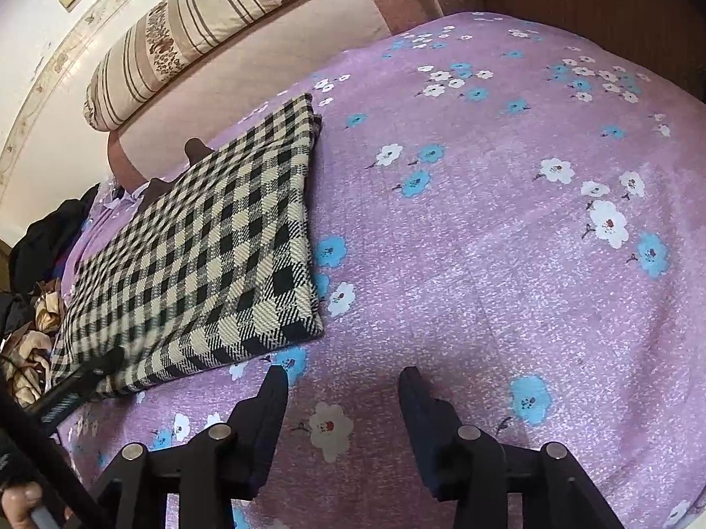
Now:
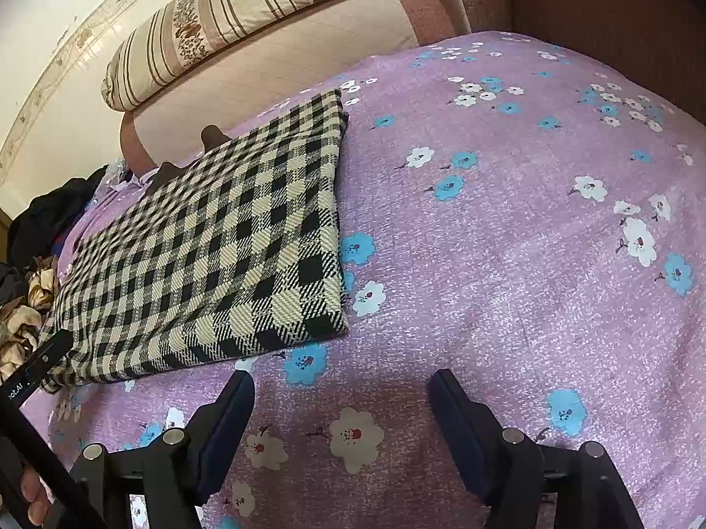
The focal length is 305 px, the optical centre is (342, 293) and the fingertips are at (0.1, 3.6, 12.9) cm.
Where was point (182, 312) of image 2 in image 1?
[178, 326]
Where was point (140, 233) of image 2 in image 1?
[136, 252]
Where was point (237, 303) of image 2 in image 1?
[224, 315]
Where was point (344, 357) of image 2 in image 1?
[320, 357]
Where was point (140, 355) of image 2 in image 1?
[145, 369]
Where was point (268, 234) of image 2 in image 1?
[247, 247]
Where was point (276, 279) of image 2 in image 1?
[255, 291]
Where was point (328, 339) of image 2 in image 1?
[307, 341]
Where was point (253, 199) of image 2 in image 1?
[232, 214]
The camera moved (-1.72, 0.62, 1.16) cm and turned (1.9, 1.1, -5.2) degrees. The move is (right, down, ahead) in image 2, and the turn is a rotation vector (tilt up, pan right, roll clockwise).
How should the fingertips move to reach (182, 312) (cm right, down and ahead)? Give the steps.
Same point in image 1: (178, 326)
Lens distortion: too large to triangulate
Depth ≈ 17.5 cm
Right of the camera ≈ -10.2 cm
Down from the camera ≈ 1.2 cm
From the fingertips = (right, down, depth) - fingertips = (-10.2, 1.2, 17.5) - (0.1, 3.6, 12.9) = (-10.3, -2.4, 4.6) cm
Between the fingers? no
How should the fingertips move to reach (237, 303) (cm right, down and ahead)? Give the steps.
Same point in image 1: (224, 315)
Lens distortion: too large to triangulate
Depth ≈ 14.6 cm
Right of the camera ≈ -5.2 cm
Down from the camera ≈ 0.5 cm
From the fingertips = (right, down, depth) - fingertips = (-5.2, 0.5, 14.6) - (0.1, 3.6, 12.9) = (-5.3, -3.1, 1.7) cm
Between the fingers? no
